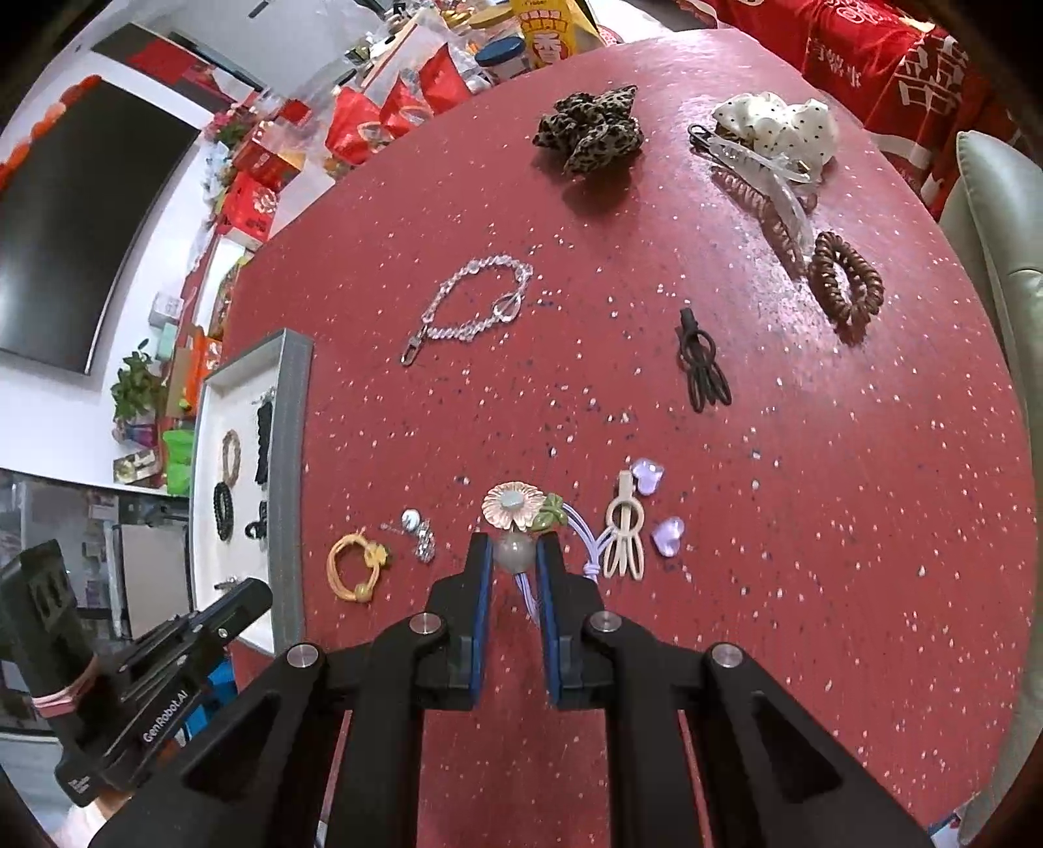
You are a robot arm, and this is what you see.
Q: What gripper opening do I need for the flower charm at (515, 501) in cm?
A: 1.8
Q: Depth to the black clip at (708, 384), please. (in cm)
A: 18.9
